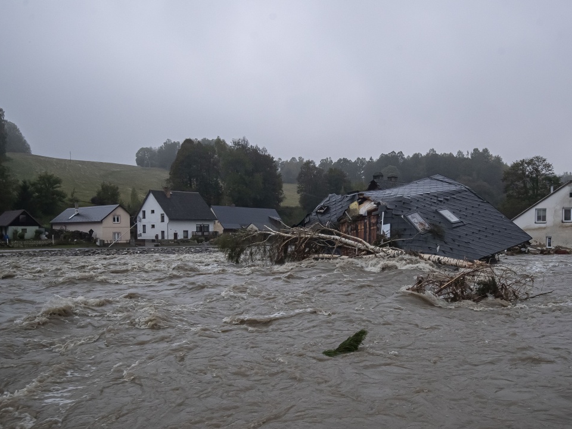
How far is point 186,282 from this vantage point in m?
13.1

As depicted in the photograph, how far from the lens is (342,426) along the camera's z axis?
12.2 feet

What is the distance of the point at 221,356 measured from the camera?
568cm

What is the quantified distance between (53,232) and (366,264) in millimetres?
42225

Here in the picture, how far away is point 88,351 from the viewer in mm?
6002

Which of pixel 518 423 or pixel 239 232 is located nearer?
pixel 518 423

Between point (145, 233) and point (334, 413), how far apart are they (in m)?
50.7

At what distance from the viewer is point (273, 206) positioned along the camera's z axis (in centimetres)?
6828

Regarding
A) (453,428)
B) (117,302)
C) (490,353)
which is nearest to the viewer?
(453,428)

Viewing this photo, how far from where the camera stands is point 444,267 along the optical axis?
1303cm

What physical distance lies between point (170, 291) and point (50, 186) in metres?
52.4

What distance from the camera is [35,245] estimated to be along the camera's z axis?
3743 centimetres

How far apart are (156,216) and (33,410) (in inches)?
1904

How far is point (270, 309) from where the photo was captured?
8569 mm

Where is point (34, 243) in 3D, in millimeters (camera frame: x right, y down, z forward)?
(-19844, 2290, 37787)

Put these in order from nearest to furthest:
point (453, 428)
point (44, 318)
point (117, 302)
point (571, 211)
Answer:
point (453, 428)
point (44, 318)
point (117, 302)
point (571, 211)

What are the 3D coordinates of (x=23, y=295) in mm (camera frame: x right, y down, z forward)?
(-6051, 1866, 11037)

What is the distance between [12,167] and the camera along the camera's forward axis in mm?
77793

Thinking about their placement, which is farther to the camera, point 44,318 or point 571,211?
point 571,211

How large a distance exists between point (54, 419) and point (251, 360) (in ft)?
7.08

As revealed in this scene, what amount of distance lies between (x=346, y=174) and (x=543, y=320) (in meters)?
61.1

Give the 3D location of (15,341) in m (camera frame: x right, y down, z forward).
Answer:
(-3.69, 1.73, 6.52)

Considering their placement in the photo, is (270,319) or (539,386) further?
(270,319)
